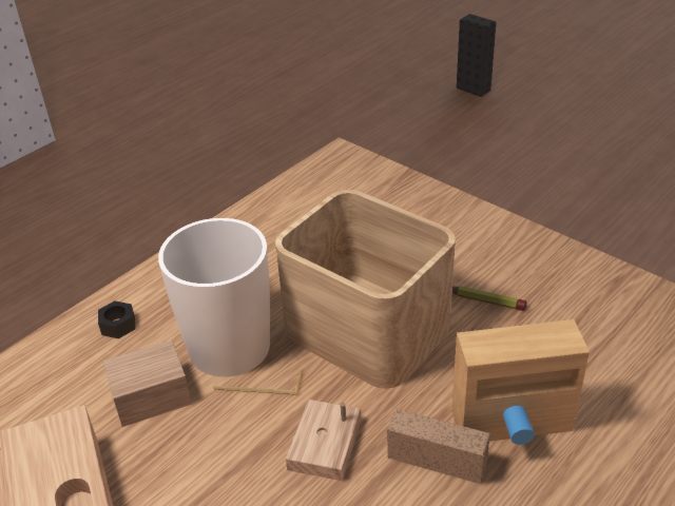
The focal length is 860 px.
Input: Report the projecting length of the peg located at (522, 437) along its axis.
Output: 2.4 centimetres
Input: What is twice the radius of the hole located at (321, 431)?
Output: 0.9 centimetres
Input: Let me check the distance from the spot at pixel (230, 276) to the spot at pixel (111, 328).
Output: 12.4 centimetres
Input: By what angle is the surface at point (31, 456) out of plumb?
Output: 90 deg
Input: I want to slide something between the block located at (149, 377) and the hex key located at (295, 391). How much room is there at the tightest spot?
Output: 2.2 centimetres
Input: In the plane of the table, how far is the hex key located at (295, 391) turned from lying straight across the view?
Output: 7 deg
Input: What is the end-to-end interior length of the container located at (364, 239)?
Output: 12.2 centimetres
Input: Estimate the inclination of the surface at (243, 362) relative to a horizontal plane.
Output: 84 deg
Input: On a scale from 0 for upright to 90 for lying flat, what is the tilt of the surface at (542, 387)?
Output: 85 deg
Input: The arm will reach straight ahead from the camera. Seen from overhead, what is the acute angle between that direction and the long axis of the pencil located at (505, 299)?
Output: 66 deg
